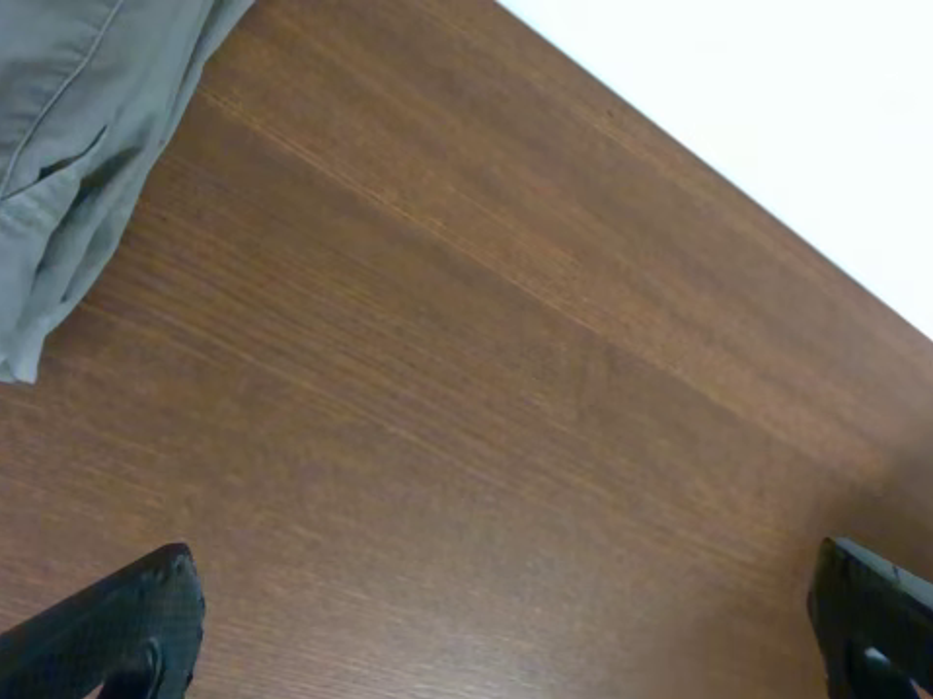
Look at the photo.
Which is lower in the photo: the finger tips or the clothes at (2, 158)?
the finger tips
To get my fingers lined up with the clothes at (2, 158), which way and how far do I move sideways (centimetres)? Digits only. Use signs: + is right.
-17.7
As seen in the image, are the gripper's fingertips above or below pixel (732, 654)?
above
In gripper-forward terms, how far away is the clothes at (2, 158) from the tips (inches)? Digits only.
6.1
